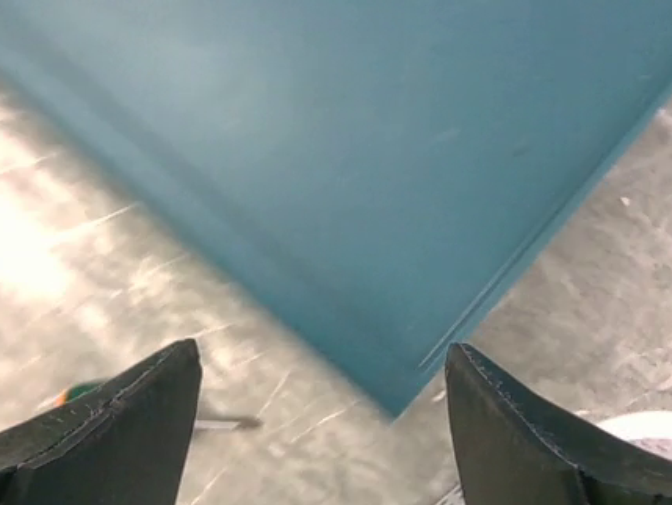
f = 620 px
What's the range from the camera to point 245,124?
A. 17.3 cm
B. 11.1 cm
A. 17.3 cm
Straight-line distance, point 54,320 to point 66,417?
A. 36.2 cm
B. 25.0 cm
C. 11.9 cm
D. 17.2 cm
B. 25.0 cm
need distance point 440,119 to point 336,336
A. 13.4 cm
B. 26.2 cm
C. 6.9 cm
C. 6.9 cm
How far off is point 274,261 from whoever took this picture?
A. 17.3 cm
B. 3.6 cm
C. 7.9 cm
A. 17.3 cm
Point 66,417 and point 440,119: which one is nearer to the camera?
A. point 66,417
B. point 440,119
A. point 66,417
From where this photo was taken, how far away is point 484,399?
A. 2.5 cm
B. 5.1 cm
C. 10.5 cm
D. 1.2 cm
C. 10.5 cm
